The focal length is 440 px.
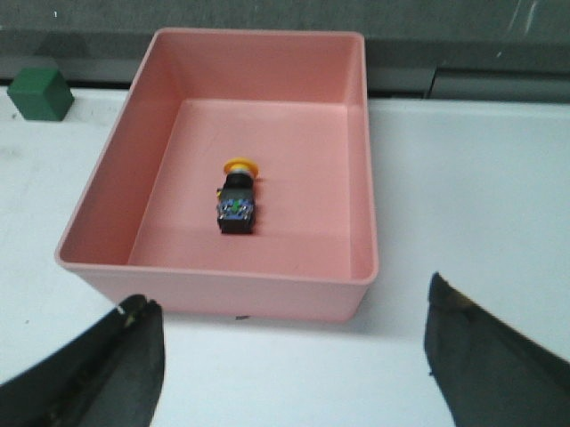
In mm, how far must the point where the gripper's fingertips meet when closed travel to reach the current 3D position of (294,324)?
289

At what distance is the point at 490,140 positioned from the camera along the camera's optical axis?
1.724 ft

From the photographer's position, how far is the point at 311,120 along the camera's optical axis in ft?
1.80

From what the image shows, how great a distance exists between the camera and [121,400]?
9.2cm

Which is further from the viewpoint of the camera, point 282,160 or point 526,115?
point 526,115

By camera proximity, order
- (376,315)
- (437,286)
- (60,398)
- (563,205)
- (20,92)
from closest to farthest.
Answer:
(60,398) < (437,286) < (376,315) < (563,205) < (20,92)

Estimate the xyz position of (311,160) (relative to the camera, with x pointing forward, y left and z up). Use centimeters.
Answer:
(50.9, -3.4, 4.9)

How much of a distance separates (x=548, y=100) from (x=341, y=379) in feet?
1.47

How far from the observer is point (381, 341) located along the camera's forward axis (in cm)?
38.4

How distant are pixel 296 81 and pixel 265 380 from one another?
0.35 meters

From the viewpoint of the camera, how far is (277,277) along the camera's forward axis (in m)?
0.31

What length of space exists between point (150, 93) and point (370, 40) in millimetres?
257

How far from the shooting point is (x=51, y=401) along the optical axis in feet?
0.22

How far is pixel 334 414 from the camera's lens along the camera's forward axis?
0.35 meters

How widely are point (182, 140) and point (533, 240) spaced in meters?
0.40

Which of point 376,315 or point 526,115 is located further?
point 526,115

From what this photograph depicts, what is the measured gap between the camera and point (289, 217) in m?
0.46

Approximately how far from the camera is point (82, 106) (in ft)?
1.90

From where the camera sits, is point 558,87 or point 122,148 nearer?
point 122,148

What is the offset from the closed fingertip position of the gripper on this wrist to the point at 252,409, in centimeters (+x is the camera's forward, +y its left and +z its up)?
(23.8, 2.7, -13.4)

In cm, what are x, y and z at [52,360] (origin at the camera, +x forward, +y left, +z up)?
(8.2, 4.3, -2.9)

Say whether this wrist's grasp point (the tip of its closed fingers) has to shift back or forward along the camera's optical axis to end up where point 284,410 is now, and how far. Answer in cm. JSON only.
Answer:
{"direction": "forward", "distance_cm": 23.7}

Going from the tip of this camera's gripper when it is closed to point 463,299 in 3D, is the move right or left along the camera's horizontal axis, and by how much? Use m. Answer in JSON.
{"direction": "right", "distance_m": 0.039}

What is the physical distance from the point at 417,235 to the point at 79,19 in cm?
47.1

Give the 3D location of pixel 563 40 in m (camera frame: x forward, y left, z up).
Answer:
(0.494, -0.314, 0.182)

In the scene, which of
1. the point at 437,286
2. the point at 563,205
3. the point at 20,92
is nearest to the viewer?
the point at 437,286

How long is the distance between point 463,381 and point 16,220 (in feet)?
1.64
